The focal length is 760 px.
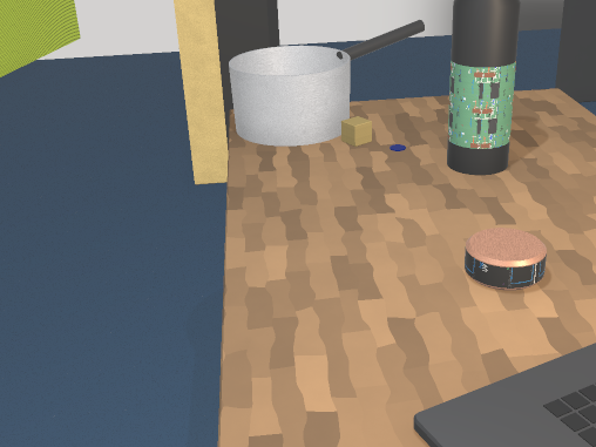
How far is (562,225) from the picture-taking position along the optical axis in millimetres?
924

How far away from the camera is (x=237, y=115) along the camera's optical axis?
1.253m

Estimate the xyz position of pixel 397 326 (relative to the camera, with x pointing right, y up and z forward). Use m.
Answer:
(0.098, -0.102, 0.748)

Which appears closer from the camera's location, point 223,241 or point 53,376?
point 53,376

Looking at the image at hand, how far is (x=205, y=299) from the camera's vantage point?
2.405 metres

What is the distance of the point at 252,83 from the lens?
3.893ft

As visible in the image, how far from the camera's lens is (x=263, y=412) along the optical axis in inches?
25.37

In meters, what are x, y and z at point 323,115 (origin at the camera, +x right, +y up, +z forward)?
(0.040, 0.171, 1.207)

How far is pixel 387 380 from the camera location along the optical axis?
67.4 cm

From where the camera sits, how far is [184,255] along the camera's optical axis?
8.785 feet

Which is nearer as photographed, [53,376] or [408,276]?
[408,276]

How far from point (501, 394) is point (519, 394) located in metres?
0.014

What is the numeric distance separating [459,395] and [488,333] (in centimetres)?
10.0

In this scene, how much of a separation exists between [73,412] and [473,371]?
4.934ft

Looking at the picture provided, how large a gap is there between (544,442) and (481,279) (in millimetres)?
249

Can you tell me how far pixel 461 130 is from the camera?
1.059m
